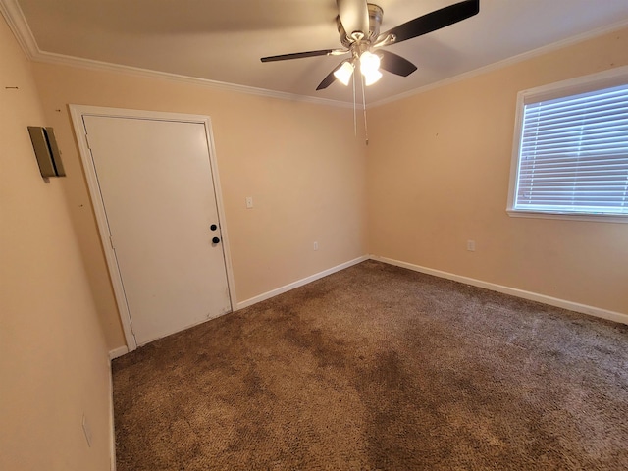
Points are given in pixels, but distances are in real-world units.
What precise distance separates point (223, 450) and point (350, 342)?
1195mm

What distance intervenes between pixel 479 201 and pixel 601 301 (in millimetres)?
1357

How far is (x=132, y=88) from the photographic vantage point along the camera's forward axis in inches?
84.8

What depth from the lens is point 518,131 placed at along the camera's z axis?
2.55 meters

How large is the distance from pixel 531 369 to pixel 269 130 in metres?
3.13

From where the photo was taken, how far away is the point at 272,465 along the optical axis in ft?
4.41

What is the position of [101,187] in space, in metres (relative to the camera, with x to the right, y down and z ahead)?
(-1.71, -0.38, 2.10)

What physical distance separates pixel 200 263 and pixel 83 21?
6.28 ft

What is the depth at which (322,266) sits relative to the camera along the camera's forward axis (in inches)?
148

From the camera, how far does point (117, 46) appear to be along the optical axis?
181 cm

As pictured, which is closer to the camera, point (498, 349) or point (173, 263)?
point (498, 349)

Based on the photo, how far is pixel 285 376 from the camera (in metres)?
1.94

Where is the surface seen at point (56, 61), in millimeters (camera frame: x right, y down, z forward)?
(-1832, -1238, 1860)

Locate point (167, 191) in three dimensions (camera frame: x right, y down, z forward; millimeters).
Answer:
(-1333, -397, 2377)

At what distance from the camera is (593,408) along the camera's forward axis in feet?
5.04

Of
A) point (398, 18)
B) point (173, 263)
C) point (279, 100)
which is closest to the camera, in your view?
point (398, 18)

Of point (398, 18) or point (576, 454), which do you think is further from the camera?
point (398, 18)

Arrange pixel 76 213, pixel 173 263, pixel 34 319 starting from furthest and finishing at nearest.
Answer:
pixel 173 263, pixel 76 213, pixel 34 319

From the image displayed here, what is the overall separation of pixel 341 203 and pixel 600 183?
2.59 meters

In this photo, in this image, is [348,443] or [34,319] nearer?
[34,319]

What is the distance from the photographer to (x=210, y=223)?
266cm

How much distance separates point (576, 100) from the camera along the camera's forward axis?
7.36 feet

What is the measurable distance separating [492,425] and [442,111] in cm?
300
